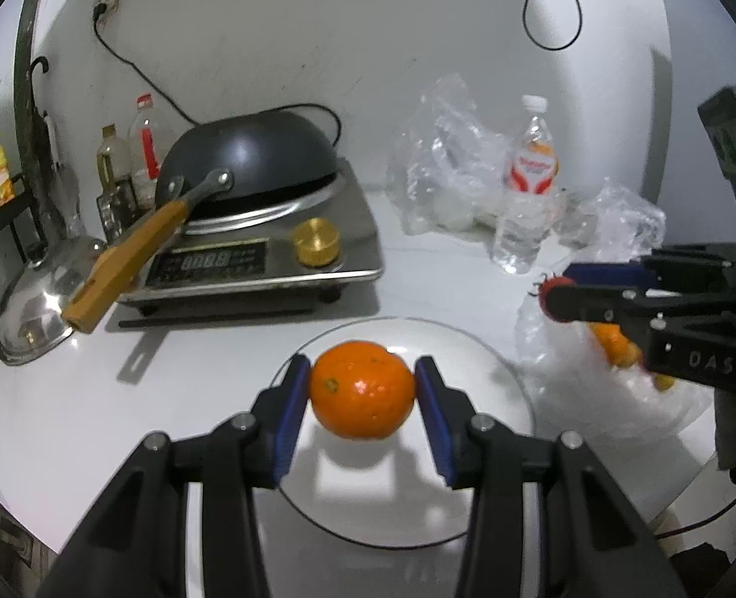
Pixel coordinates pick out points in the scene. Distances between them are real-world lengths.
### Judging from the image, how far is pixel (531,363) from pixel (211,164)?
Just about 40.3 cm.

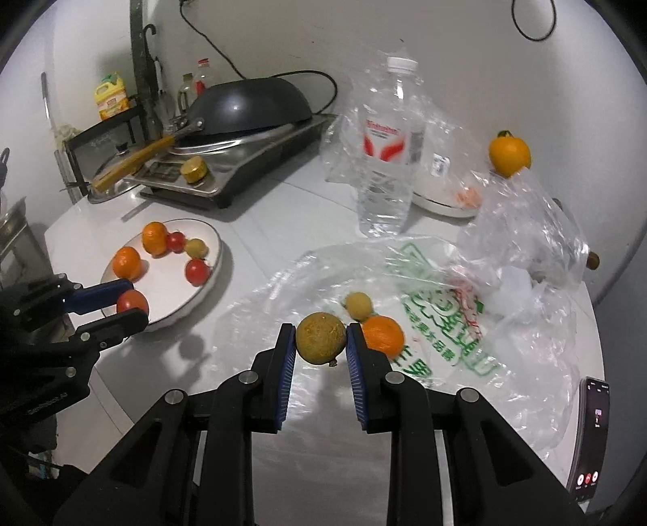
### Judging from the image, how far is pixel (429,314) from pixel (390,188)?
Just about 14.5 cm.

